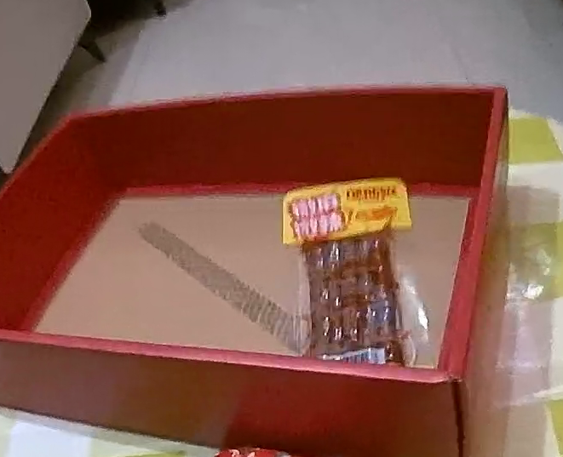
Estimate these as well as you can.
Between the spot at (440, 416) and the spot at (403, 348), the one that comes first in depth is the spot at (440, 416).
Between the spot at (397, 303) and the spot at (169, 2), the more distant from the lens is the spot at (169, 2).
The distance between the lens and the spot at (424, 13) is 1151 millimetres.
